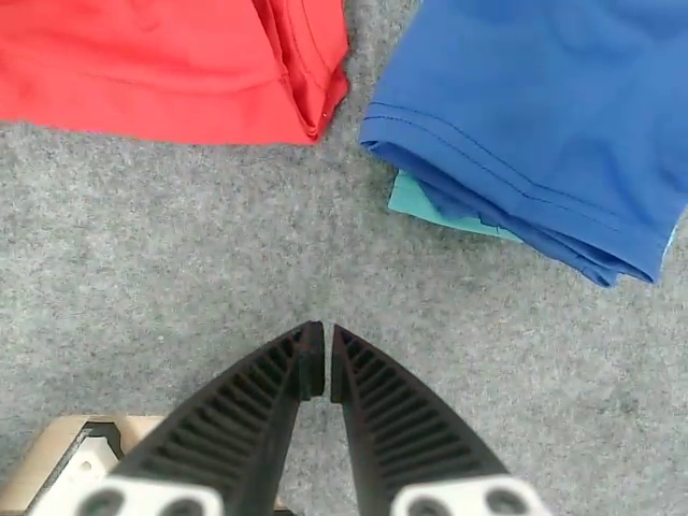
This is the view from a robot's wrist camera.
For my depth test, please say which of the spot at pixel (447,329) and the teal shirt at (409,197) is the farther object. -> The spot at pixel (447,329).
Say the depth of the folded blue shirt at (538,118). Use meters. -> Roughly 0.213m.
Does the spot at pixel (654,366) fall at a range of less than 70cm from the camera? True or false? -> True.
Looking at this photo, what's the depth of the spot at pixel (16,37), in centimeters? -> Roughly 20.9cm.
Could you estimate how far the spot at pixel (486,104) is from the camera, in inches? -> Roughly 8.2in.
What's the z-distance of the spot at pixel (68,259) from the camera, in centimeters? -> Roughly 23.4cm.
